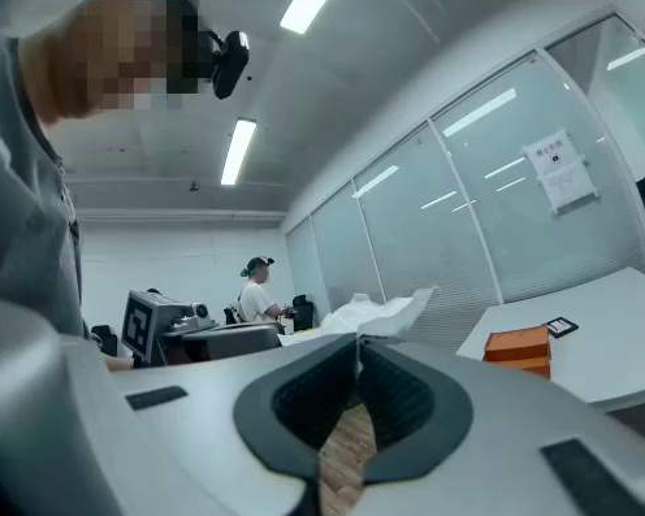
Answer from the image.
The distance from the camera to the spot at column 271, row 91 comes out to 6.8 ft.
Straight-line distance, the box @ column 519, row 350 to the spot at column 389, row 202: 5.4 ft.
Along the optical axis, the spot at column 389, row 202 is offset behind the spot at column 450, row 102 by 2.4 ft.
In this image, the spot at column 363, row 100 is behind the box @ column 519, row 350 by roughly 4.7 ft.
